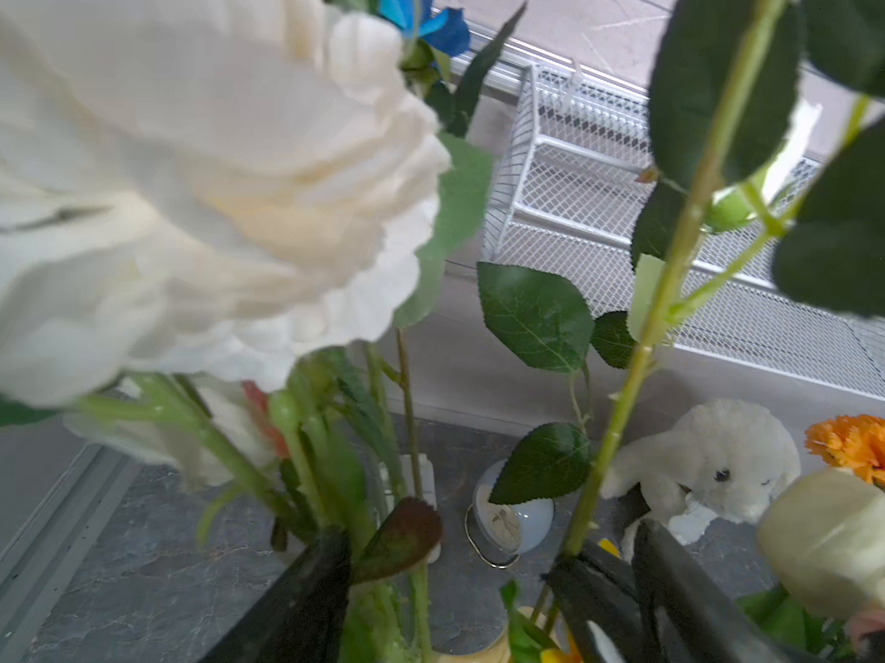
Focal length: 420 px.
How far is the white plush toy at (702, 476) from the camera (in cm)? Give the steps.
True size ≈ 17.0 cm
Edge pixels: (649, 507), (786, 429)
Size in pixels = sqrt((786 - 649)^2 + (507 - 429)^2) = 158 px
Distance = focal length * true size / size in pixels = 420 * 17.0 / 158 = 45.2 cm
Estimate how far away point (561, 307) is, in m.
0.195
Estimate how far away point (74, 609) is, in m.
0.344
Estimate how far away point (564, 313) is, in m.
0.195
